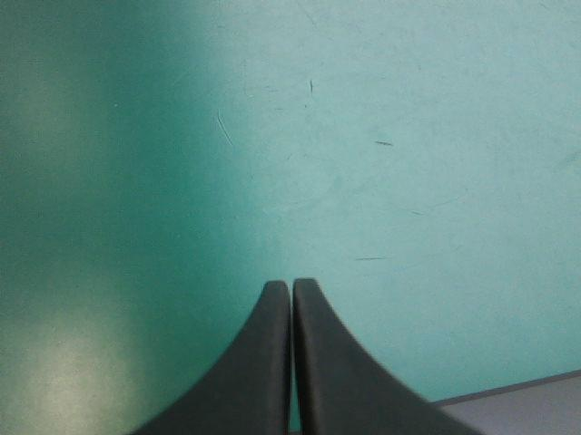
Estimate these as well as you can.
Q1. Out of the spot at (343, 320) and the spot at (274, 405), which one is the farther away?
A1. the spot at (343, 320)

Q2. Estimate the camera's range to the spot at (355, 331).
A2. about 0.216 metres

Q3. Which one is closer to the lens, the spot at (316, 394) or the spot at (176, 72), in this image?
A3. the spot at (316, 394)

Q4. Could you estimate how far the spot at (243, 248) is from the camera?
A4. about 0.224 metres

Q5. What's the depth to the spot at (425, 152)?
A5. about 0.244 metres

